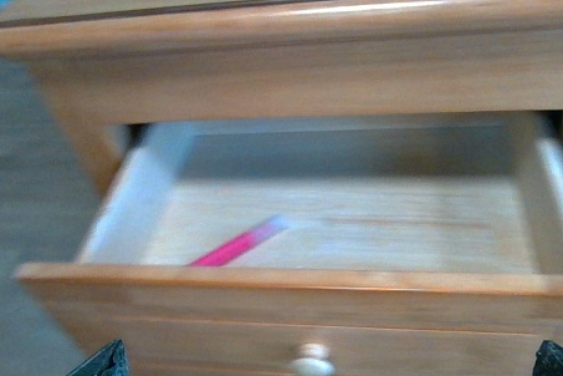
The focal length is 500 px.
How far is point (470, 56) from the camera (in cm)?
31.9
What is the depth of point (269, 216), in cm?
45.9
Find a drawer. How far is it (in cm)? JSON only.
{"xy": [434, 253], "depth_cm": 40.7}
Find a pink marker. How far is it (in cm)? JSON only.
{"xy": [265, 229], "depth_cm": 44.5}
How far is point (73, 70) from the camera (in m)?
0.370
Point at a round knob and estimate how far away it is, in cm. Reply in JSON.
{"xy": [312, 366], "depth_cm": 32.4}
